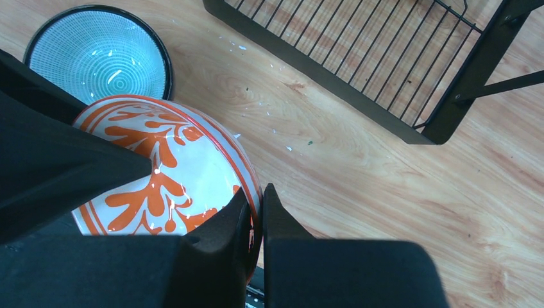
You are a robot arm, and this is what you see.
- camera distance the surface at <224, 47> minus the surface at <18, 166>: 19.9 cm.
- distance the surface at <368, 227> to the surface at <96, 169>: 29.4 cm.
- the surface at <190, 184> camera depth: 17.4 cm.
